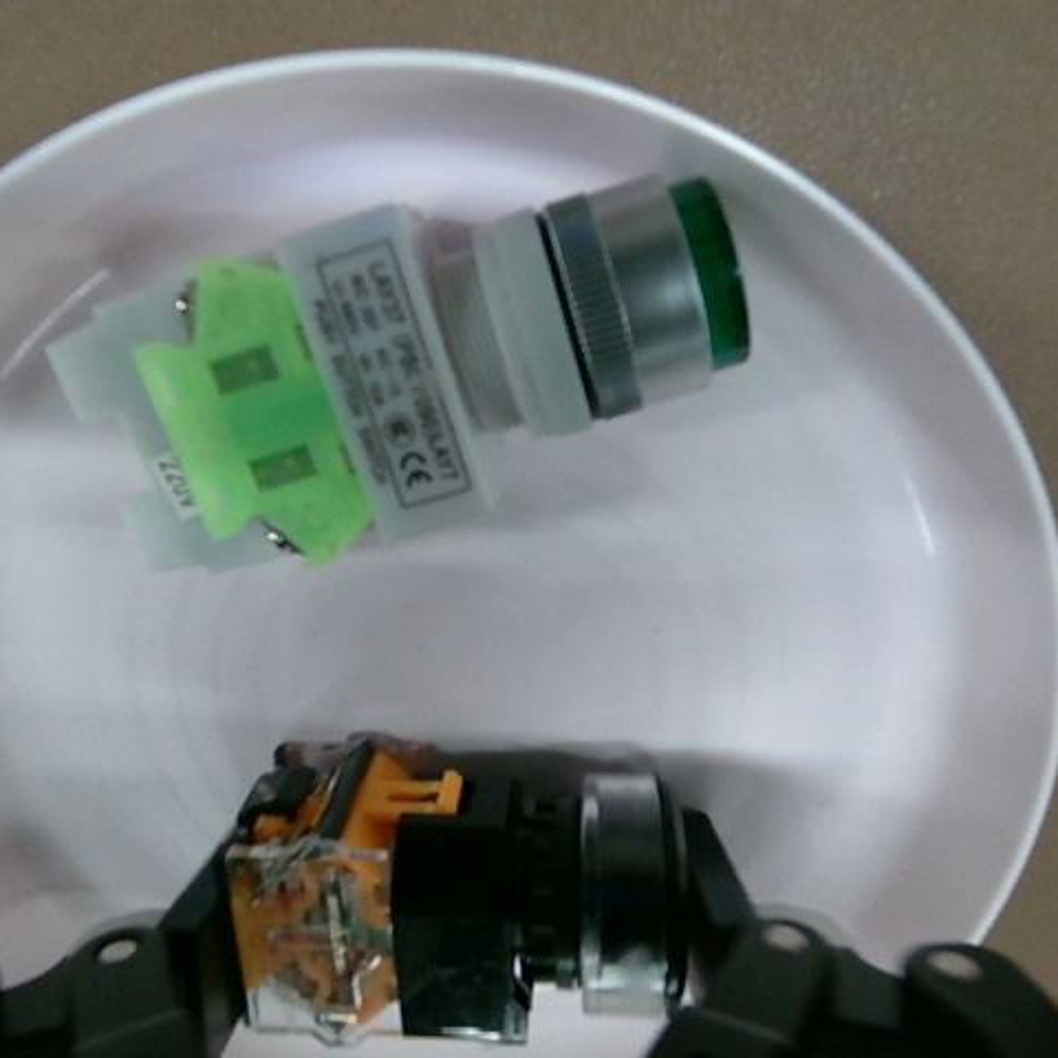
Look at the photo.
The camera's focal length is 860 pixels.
- Before I pick it up, is the green switch at (x=395, y=386) wider than 2 centimeters? True or false?
= true
- For the green switch at (x=395, y=386) and the orange switch at (x=450, y=902), which is farther from the camera?
= orange switch
- How big is the green switch at (x=395, y=386) along its longest side (centimeters)? Number only.
= 7.7
